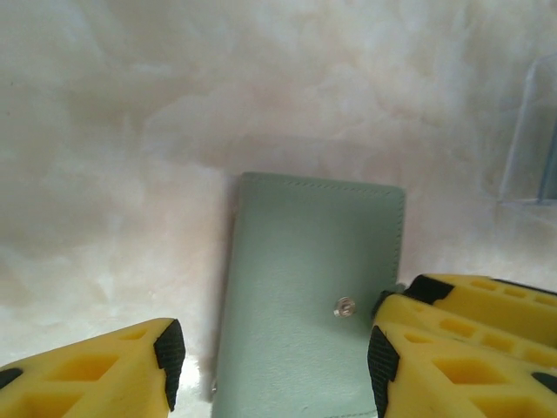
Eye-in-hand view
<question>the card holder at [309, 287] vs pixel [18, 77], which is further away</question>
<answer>the card holder at [309, 287]</answer>
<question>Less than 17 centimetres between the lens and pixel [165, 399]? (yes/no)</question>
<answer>yes</answer>
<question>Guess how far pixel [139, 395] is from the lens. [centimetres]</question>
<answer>6.7 centimetres</answer>
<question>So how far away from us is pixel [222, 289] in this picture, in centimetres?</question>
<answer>14.6 centimetres</answer>
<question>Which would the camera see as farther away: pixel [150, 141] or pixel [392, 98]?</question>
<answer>pixel [392, 98]</answer>
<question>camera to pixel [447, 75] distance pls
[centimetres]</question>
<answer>19.7 centimetres</answer>
